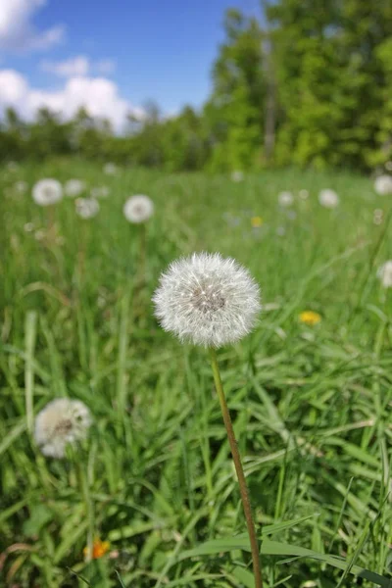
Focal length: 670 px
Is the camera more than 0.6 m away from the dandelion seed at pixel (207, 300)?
Nope.

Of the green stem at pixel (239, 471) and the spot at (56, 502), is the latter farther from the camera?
Yep.

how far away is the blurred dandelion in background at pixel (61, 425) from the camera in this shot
Around 0.453 m.

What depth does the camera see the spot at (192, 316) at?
Depth: 0.287 m.

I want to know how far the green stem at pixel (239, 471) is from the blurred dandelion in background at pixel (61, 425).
It comes to 0.221 m.

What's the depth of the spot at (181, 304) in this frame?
Looks like 0.293 m.

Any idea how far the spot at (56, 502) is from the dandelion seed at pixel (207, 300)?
roughly 0.243 m

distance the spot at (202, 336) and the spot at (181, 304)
Looks like 0.025 m.

